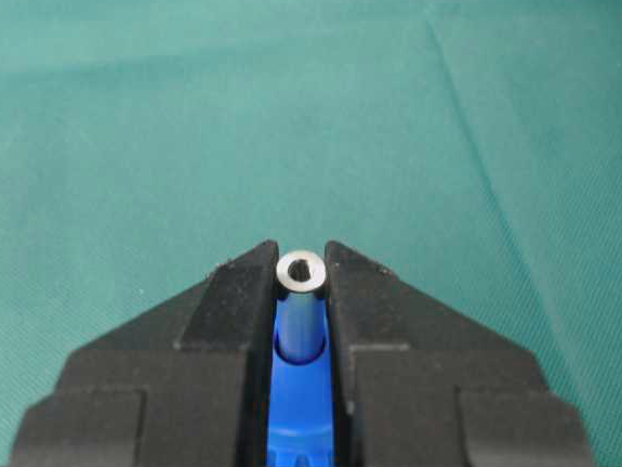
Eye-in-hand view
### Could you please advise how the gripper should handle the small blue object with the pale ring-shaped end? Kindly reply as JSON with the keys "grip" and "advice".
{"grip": "gentle pinch from both sides", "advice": "Keep the object centred between the two fingers, close them slowly, and check that it is held steadily before moving it."}

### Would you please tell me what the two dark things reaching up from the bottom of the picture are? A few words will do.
The gripper's two fingers

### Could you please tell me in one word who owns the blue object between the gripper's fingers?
Unknown

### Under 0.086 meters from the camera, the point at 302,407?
No.

